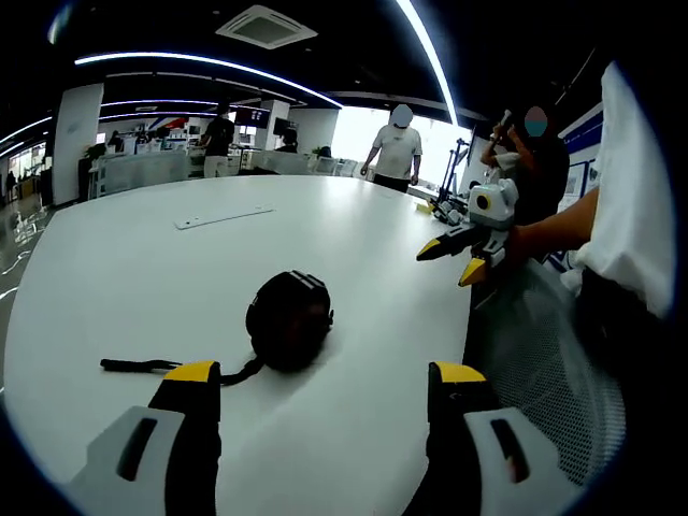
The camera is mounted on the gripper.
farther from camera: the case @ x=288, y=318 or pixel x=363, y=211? Pixel x=363, y=211, by depth.
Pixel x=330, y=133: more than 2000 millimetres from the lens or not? Yes.
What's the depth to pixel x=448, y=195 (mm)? It's 1986 millimetres away.
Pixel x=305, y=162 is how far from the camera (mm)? Looks like 2091 millimetres.
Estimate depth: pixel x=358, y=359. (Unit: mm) 235 millimetres, roughly.
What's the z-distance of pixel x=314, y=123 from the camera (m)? I'd say 5.924 metres.
